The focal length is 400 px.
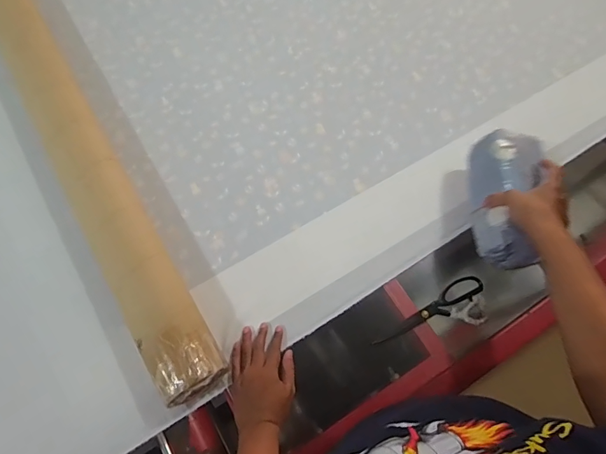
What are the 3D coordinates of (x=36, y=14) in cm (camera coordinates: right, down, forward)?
(-55.8, -44.5, 82.8)

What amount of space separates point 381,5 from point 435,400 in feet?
2.923

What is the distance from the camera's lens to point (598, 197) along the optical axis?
1.475 metres

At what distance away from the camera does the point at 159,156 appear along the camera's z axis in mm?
806

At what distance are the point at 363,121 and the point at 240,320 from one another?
0.480 metres

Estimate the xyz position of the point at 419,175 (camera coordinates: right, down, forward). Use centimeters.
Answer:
(23.3, -10.2, 79.0)

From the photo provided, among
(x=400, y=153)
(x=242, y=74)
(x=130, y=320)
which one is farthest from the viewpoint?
(x=242, y=74)

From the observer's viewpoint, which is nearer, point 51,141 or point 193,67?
point 51,141

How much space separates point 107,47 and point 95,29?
0.210ft

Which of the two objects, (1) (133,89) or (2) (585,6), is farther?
(2) (585,6)

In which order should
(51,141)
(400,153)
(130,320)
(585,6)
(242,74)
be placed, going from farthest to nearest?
1. (585,6)
2. (242,74)
3. (400,153)
4. (51,141)
5. (130,320)

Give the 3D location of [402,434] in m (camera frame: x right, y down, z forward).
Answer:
(0.107, 0.223, 0.424)

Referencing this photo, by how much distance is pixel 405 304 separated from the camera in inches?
27.86

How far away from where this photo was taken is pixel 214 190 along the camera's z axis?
0.780 meters

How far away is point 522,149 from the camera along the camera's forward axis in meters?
0.674

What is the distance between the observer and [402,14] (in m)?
0.955

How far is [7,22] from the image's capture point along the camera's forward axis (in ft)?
2.590

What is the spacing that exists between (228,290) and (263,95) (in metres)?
0.438

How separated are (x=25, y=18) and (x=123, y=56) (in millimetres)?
189

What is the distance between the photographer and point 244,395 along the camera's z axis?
0.613 m

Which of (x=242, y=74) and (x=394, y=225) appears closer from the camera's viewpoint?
(x=394, y=225)

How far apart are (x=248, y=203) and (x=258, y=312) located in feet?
0.689

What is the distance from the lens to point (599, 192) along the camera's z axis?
1468 mm
